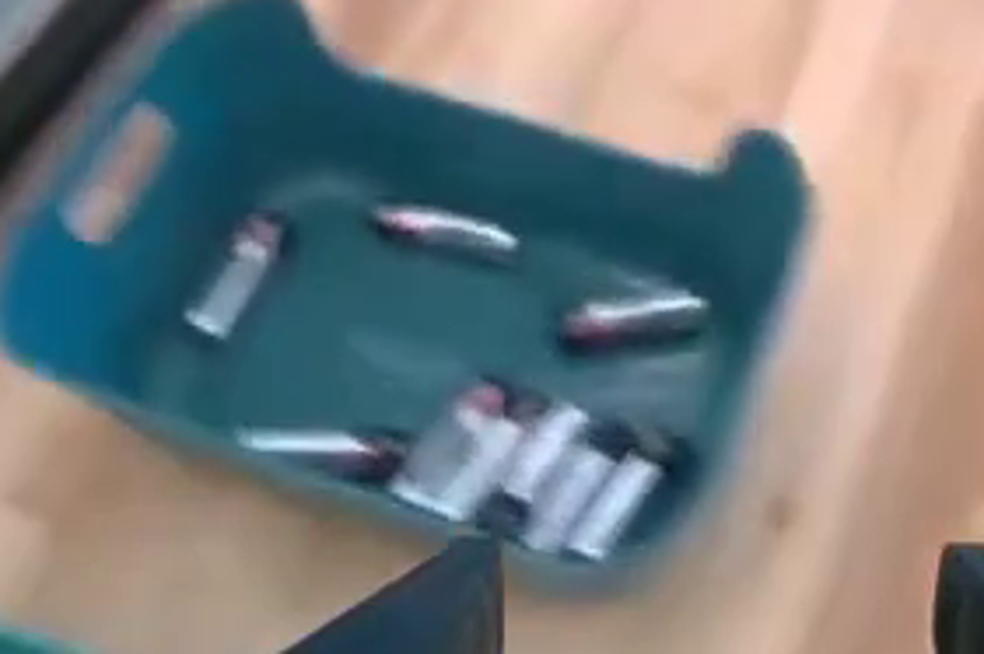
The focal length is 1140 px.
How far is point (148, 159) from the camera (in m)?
0.366
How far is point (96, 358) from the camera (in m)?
0.337
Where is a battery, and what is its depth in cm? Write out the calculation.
Pixel: (253, 250)
Opposite edges: (203, 333), (272, 219)
Apparent span = √((272 − 203)² + (333 − 219)²) = 133 px
Actual span ≈ 4.5 cm
Depth = focal length × actual span ÷ apparent span = 1140 × 4.5 ÷ 133 = 38.6 cm
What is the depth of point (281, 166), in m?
0.391
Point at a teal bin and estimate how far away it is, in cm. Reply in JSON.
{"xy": [292, 138], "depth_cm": 38.5}
